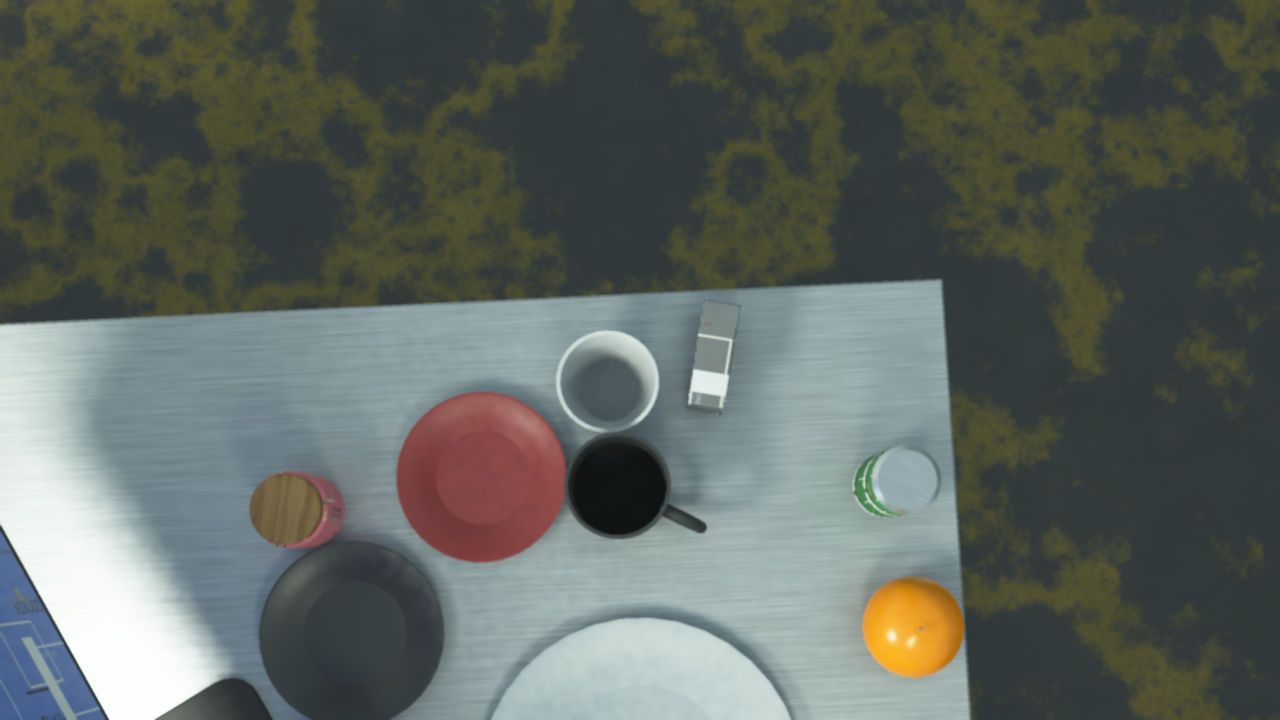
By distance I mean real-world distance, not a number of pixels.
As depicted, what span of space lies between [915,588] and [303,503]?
485 millimetres

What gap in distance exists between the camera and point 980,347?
210.6cm

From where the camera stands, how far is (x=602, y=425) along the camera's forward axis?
1.427 metres

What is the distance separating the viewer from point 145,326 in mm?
1496

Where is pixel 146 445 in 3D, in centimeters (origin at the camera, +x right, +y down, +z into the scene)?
(-41.2, 7.1, 148.5)

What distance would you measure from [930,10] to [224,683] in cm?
119.6

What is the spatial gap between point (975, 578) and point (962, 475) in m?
0.121

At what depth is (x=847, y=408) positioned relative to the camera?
1486 millimetres

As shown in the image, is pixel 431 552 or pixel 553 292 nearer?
pixel 431 552

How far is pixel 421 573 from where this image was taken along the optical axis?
4.767 feet

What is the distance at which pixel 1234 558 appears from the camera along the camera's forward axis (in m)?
2.079

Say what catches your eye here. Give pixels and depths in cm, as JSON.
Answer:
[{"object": "mug", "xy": [621, 487], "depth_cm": 147.6}, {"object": "plate", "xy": [481, 477], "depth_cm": 147.7}]

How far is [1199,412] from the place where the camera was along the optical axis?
6.879ft

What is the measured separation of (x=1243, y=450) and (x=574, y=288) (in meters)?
0.811

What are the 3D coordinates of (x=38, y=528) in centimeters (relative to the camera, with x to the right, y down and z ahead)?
(-50.0, 14.0, 147.9)

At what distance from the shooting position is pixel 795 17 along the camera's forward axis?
2148 mm

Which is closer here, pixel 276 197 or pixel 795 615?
pixel 795 615
